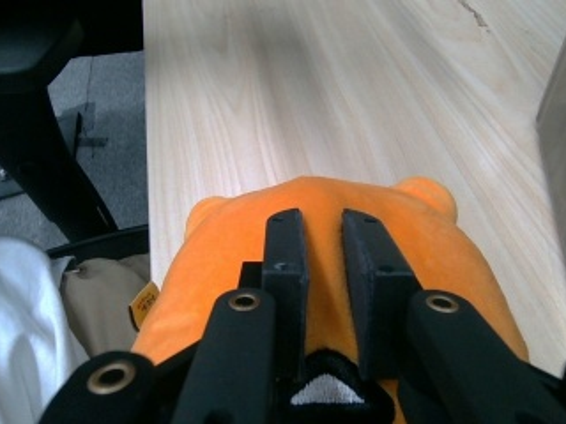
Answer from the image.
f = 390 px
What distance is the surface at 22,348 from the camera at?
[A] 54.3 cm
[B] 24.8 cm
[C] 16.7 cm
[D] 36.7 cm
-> [B]
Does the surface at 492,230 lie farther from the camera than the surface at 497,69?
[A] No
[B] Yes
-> [A]
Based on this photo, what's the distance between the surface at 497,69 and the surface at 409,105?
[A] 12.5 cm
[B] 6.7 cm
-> [B]
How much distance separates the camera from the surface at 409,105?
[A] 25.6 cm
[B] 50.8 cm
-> [A]
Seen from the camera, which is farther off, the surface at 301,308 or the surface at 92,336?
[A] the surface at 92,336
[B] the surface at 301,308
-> [A]
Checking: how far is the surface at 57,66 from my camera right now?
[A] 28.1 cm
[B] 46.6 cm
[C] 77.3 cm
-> [A]
